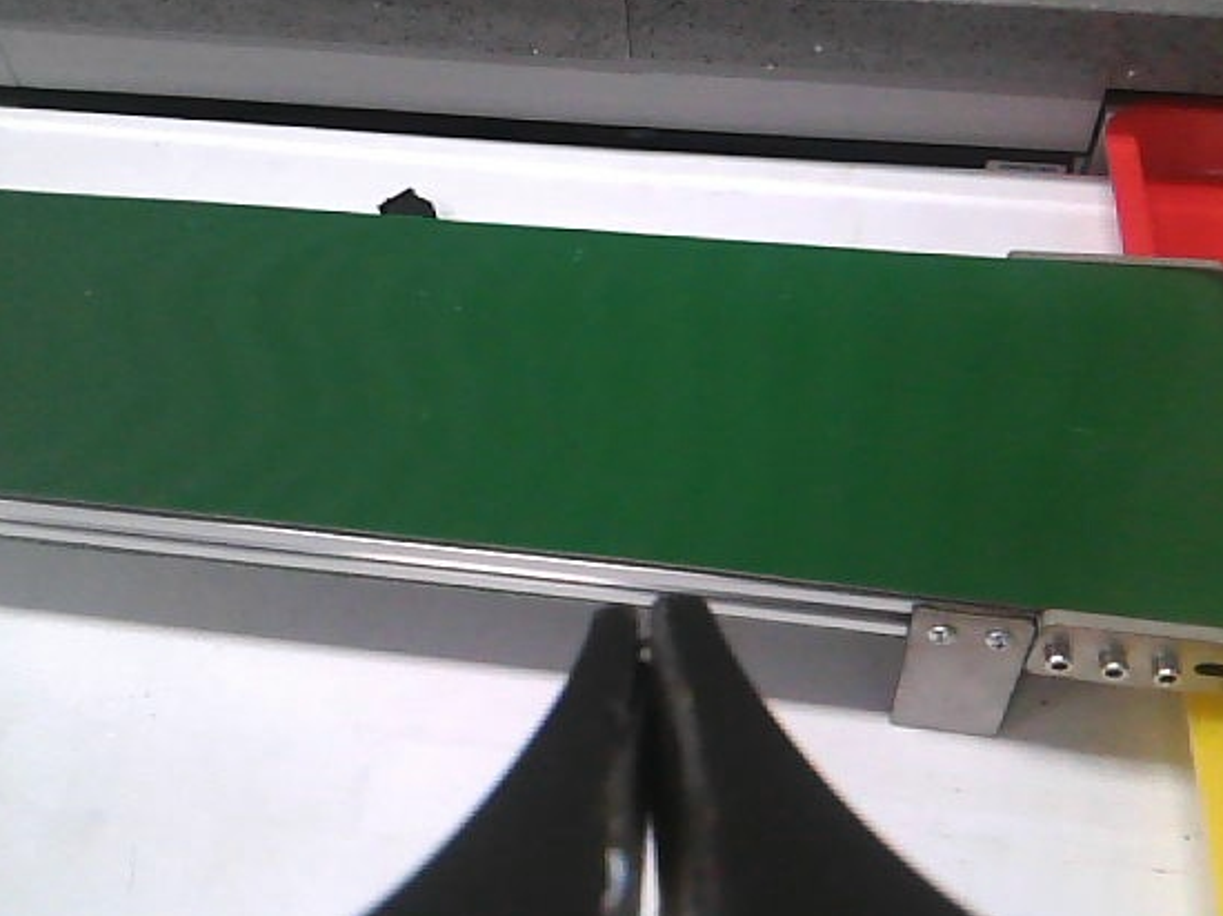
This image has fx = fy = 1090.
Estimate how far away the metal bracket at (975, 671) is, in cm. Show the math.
True size ≈ 3.2 cm
Endpoints: (904, 663), (1016, 676)
Size in the image = √((1016 - 904)² + (676 - 663)²) = 113 px
Distance from the camera = focal length · true size / size in the image = 1090 · 3.2 / 113 = 30.9 cm
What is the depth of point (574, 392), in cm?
36.6
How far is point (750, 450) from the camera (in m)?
0.346
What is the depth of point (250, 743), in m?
0.362
